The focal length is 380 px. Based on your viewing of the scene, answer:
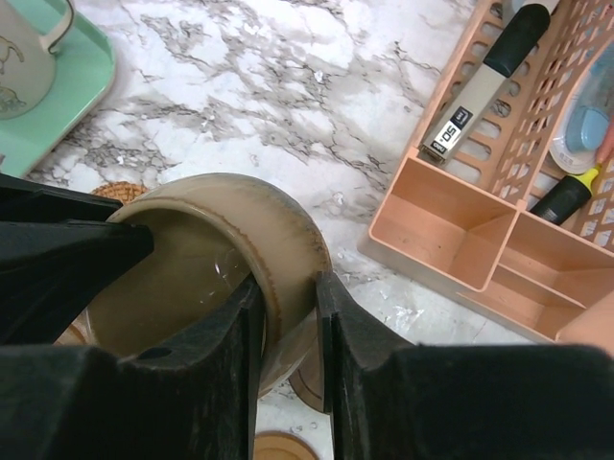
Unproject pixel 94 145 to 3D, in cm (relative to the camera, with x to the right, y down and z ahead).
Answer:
(-20.5, -8.3, 35.8)

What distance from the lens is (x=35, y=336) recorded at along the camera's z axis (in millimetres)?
126

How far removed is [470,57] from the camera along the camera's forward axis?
1.170 ft

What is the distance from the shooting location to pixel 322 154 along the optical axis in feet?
1.150

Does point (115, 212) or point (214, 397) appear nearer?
point (214, 397)

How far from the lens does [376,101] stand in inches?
14.08

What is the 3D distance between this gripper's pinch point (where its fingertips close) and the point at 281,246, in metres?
0.018

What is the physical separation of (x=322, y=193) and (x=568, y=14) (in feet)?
0.928

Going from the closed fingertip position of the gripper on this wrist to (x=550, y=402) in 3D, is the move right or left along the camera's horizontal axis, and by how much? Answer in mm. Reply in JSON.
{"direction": "right", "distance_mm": 27}

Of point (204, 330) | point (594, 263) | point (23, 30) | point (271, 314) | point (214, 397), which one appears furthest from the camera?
point (23, 30)

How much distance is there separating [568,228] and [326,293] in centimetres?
30.7

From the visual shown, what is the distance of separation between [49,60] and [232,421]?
1.356 ft

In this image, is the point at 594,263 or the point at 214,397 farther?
the point at 594,263

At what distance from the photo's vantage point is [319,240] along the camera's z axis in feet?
0.521

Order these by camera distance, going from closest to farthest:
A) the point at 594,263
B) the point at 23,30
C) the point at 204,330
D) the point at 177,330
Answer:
1. the point at 204,330
2. the point at 177,330
3. the point at 594,263
4. the point at 23,30

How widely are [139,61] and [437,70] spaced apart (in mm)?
292

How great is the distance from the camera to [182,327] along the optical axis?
18.1 centimetres

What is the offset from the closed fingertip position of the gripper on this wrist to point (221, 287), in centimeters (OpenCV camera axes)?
(-3.6, 0.9, 3.7)

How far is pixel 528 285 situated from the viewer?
27.9 cm

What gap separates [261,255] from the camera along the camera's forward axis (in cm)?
12.8

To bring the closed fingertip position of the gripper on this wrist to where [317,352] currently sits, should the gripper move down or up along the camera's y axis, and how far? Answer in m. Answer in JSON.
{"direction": "down", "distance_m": 0.083}

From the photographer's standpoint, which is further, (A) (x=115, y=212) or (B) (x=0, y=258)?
(A) (x=115, y=212)

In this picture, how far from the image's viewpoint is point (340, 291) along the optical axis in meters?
0.117

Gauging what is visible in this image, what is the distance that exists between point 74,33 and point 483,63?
0.388m

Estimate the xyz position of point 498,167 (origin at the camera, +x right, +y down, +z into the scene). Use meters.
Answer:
(0.169, -0.057, 0.334)

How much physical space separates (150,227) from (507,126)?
0.326 m

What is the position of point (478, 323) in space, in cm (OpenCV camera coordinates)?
(14.6, 7.9, 32.3)
